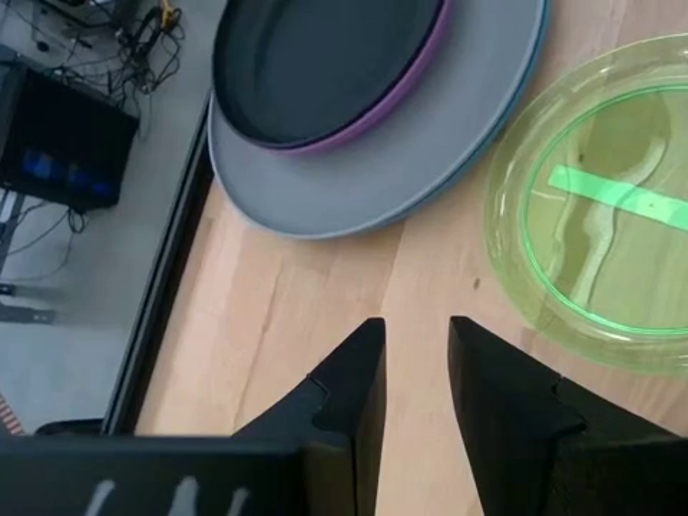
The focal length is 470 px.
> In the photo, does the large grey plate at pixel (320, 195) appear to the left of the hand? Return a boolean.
True
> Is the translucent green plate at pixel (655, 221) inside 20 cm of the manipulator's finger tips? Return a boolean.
True
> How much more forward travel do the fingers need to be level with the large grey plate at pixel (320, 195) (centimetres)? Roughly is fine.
Approximately 22 cm.
